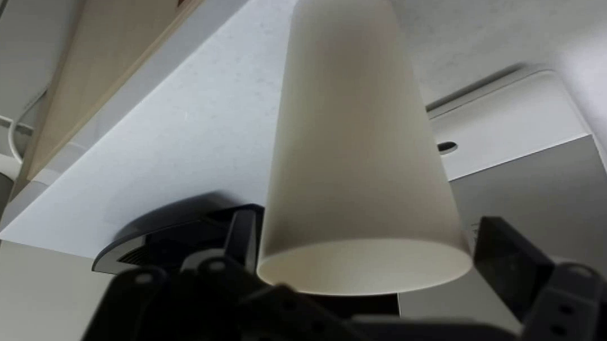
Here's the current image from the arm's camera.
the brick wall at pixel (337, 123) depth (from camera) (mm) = brick wall not visible
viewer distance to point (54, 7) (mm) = 764
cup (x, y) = (356, 136)
